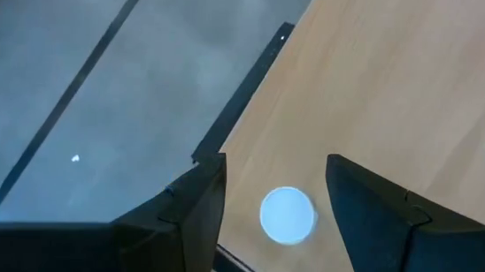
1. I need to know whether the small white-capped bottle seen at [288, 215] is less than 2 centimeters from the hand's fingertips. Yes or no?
No.
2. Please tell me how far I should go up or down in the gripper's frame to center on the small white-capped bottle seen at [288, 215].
3.4 centimeters down.
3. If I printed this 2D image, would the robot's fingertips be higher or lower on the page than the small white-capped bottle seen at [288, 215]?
Higher.
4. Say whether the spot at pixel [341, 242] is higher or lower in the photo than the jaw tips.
Lower.
